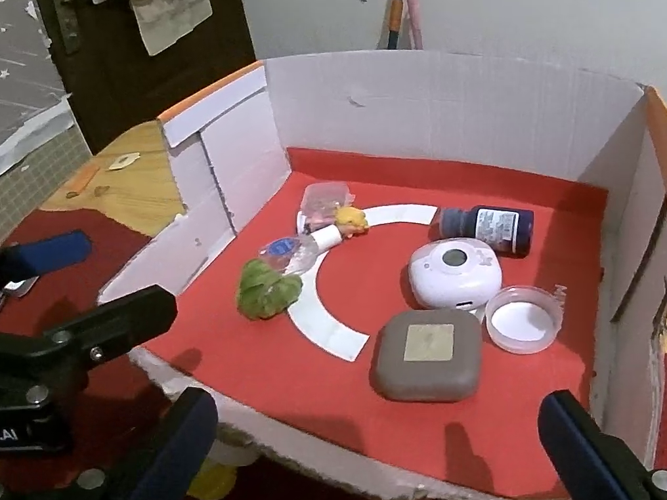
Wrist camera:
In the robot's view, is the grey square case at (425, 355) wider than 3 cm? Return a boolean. true
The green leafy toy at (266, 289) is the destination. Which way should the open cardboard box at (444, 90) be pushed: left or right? left
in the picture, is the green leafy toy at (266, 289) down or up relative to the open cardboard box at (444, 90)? down
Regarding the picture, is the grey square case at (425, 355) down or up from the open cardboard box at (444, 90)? down
